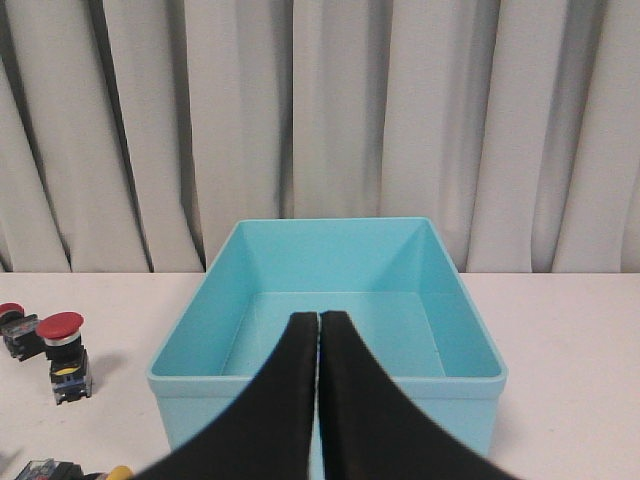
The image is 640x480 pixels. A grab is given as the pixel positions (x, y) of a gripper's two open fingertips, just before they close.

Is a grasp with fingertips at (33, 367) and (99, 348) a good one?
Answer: Yes

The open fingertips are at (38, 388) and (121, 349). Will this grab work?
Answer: No

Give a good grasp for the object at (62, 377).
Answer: [[29, 361], [100, 339]]

